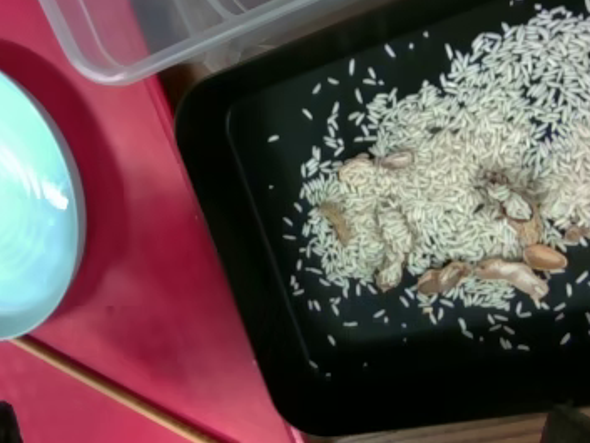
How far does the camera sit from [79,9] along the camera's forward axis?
0.640 feet

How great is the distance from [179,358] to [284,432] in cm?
7.8

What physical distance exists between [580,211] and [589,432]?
0.625 ft

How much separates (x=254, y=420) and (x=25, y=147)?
0.216m

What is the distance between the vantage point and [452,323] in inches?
11.03

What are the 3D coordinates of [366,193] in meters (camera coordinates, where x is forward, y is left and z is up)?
(0.273, -0.036, 0.014)

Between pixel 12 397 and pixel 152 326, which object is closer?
pixel 152 326

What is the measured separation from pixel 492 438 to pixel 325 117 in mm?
192

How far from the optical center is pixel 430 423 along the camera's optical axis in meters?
0.259

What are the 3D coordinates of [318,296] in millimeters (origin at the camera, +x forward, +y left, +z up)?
(297, -13, -41)

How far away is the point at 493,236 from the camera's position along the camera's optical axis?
26.1cm

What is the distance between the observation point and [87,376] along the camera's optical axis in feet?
1.165

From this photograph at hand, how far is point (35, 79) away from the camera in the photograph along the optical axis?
312 mm

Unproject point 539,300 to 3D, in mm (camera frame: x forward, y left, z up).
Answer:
(265, -118, -38)

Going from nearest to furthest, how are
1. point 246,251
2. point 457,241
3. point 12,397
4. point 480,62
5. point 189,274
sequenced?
point 480,62, point 457,241, point 246,251, point 189,274, point 12,397

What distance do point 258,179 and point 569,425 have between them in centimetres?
21.9

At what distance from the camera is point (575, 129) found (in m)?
0.241

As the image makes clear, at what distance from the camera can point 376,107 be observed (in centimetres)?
26.3

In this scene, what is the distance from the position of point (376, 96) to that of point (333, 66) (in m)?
0.026

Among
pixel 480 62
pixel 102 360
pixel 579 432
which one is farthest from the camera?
pixel 102 360

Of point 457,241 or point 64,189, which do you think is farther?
point 64,189

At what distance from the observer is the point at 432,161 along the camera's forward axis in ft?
0.856

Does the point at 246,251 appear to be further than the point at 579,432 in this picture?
Yes
